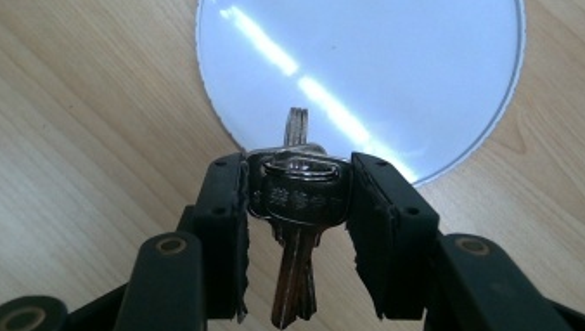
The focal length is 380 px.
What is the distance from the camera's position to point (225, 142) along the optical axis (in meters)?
0.206

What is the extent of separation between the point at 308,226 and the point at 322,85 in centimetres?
11.1

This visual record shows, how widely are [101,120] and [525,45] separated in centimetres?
23.9

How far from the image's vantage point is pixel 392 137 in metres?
0.201

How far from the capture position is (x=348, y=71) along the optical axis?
7.88 inches

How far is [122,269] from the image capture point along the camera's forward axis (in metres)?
0.205

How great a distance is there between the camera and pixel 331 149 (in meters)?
0.197

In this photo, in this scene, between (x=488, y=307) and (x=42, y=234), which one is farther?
(x=42, y=234)

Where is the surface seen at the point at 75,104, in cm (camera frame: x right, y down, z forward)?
(-12.1, -3.4, 20.0)

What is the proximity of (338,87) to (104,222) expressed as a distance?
148 millimetres

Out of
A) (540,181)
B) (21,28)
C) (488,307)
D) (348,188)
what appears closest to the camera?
(488,307)

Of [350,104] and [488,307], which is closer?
[488,307]

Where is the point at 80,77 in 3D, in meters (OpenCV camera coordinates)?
(-0.117, -0.049, 0.199)

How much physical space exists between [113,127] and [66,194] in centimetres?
4.6

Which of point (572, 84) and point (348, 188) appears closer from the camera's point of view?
point (348, 188)

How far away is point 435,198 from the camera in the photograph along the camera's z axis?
0.706 feet

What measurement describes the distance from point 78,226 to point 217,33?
0.429 feet

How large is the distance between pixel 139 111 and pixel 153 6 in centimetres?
5.8

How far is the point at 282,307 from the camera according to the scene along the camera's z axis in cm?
11.4

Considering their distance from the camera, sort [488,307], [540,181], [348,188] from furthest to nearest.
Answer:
[540,181]
[348,188]
[488,307]

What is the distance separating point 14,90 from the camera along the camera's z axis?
197 mm

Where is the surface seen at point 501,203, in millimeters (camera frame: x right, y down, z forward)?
(116, 21, 218)

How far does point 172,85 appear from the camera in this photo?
0.665 ft
